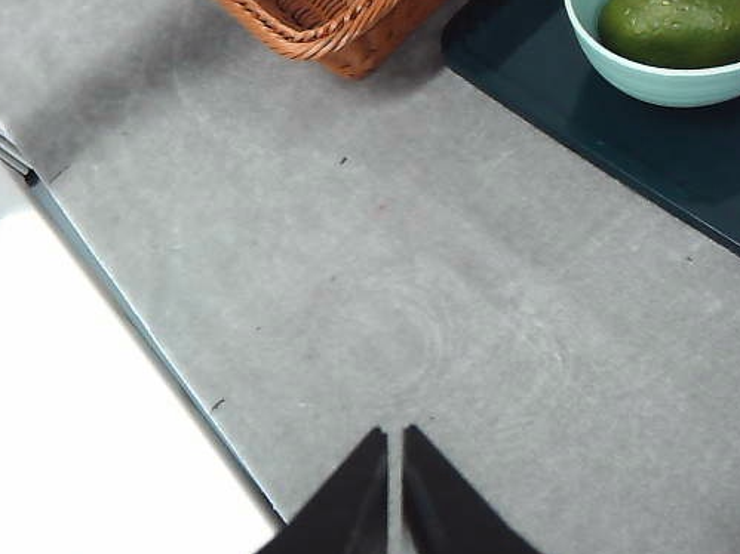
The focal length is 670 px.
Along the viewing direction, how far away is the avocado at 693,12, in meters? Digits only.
0.303
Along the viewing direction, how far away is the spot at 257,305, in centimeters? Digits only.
37.6
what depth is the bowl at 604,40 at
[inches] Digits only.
13.1
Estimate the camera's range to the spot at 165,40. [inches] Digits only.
19.5
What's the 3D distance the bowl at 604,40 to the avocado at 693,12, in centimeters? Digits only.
4.2
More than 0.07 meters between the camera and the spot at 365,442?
Yes
